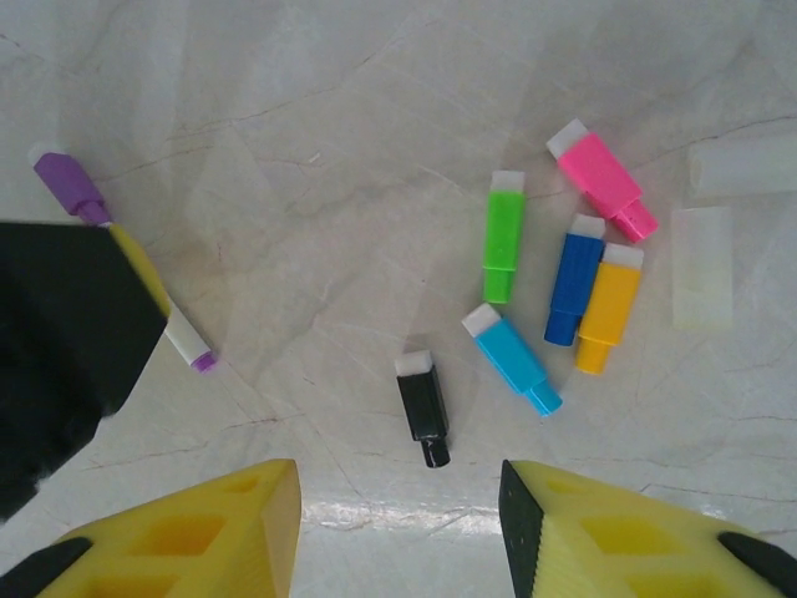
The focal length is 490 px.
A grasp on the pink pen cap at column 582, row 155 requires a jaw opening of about 13 millimetres.
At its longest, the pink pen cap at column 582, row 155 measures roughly 41 millimetres.
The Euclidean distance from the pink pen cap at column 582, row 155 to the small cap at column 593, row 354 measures 61 millimetres.
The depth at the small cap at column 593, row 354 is 154 millimetres.
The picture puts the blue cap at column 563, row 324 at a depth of 155 millimetres.
